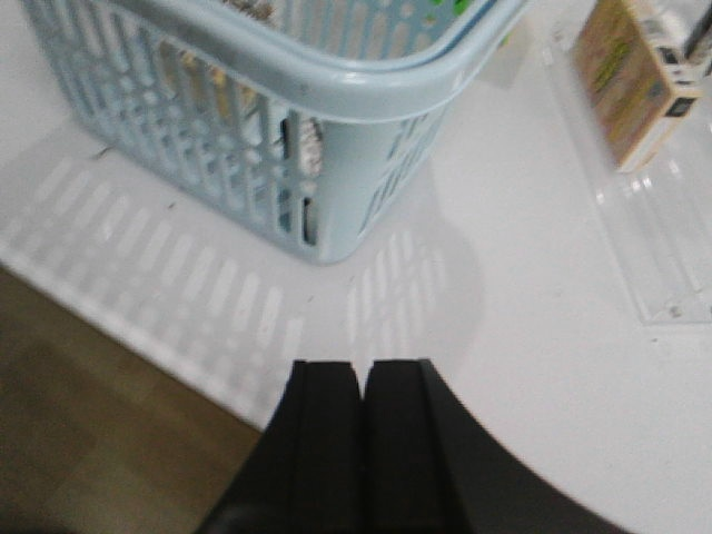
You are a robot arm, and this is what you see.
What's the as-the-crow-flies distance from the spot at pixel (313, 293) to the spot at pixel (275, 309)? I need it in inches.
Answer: About 1.1 inches
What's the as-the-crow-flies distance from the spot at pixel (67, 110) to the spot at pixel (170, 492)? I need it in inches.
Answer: About 32.3 inches
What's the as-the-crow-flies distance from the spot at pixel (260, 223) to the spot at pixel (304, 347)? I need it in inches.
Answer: About 3.5 inches
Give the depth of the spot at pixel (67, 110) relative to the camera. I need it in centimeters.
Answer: About 44.2 centimeters
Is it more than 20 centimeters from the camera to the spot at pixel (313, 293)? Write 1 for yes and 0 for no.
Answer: 1
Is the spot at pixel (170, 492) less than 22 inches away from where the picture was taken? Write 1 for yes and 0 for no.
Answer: 0
